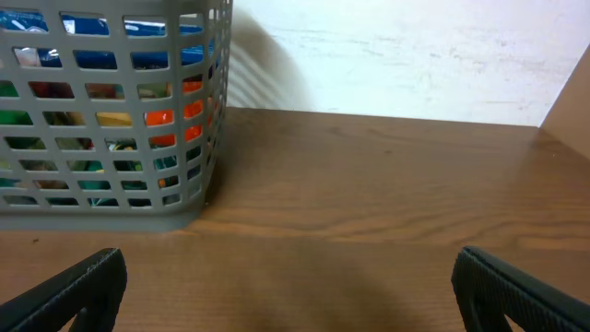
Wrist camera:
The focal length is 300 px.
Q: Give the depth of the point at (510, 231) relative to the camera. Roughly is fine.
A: 360 mm.
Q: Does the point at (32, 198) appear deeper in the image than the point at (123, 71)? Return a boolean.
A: True
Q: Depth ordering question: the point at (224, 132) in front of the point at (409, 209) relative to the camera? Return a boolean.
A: False
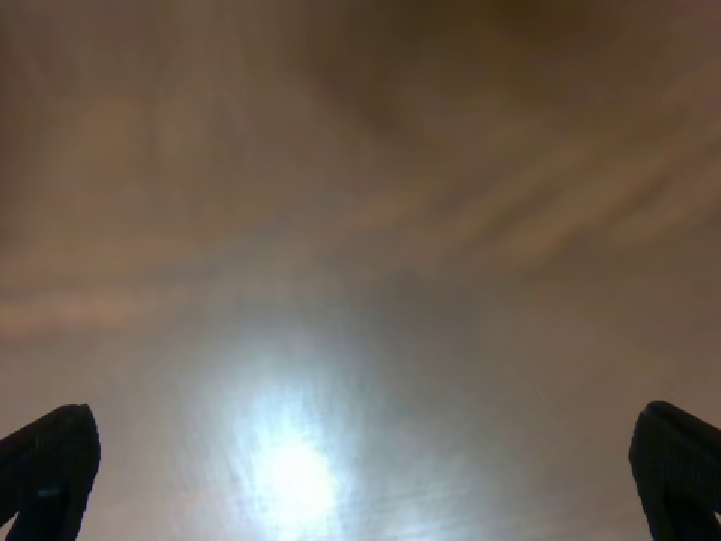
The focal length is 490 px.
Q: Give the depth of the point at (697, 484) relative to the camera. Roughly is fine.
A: 73 mm.
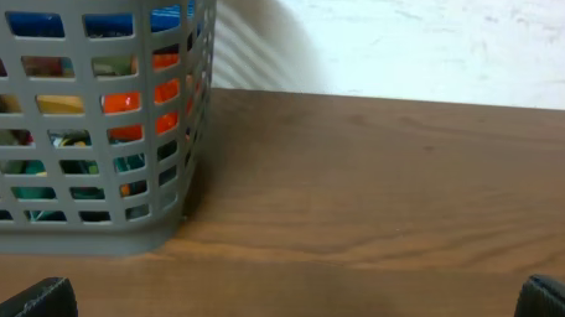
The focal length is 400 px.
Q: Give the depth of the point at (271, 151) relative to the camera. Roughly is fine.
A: 473 mm.
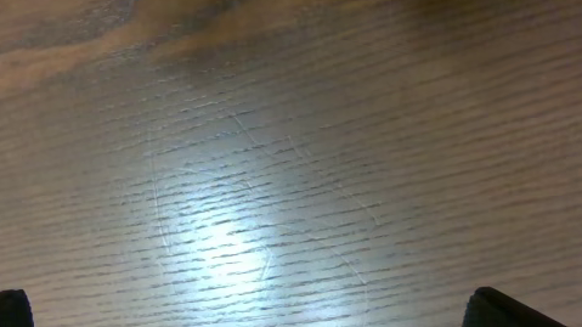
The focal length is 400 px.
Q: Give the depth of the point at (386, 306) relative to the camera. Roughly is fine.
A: 185 mm.
